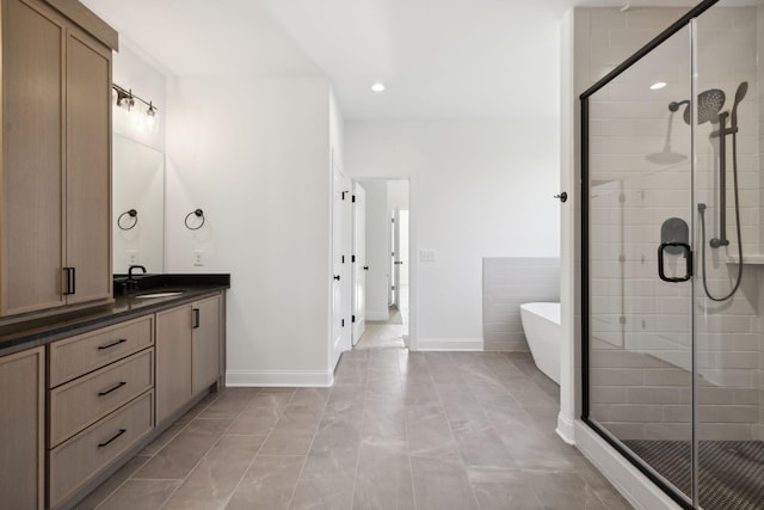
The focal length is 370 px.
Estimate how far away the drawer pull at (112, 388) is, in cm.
177.9
